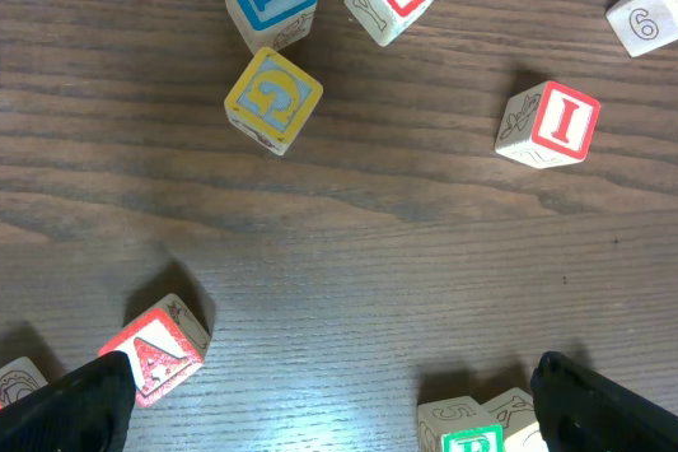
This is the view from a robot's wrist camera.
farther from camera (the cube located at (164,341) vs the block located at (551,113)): block
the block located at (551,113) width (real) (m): 0.042
